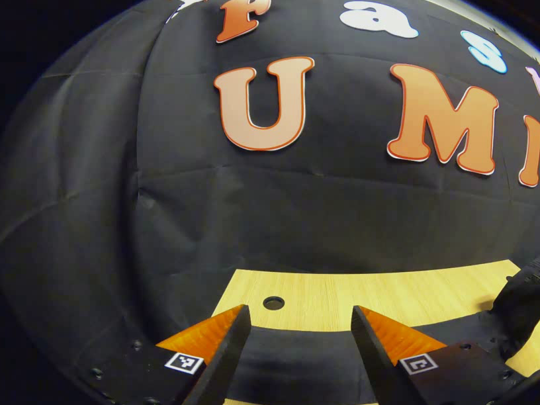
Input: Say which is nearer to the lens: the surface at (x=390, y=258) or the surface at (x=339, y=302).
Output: the surface at (x=339, y=302)
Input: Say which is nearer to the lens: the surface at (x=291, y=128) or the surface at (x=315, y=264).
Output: the surface at (x=291, y=128)
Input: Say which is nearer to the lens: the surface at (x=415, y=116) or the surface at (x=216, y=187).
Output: the surface at (x=415, y=116)
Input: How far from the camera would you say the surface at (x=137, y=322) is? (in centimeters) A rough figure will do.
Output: 47 cm
